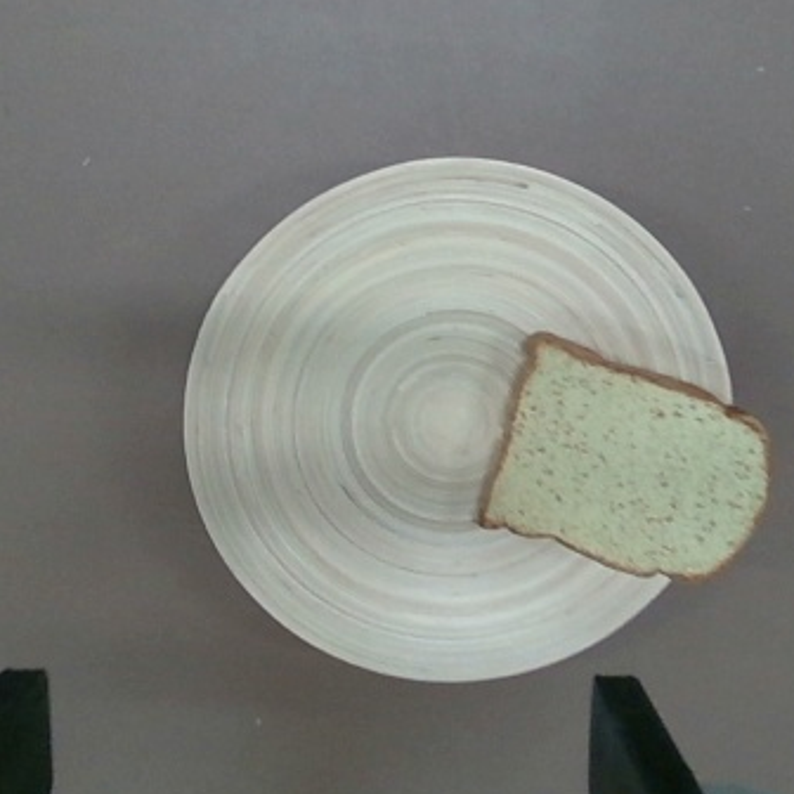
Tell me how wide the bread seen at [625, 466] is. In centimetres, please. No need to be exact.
~14 centimetres
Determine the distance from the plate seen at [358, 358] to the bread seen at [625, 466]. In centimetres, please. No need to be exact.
~16 centimetres
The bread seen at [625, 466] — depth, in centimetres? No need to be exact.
~50 centimetres
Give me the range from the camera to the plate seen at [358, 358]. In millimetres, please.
~518 millimetres
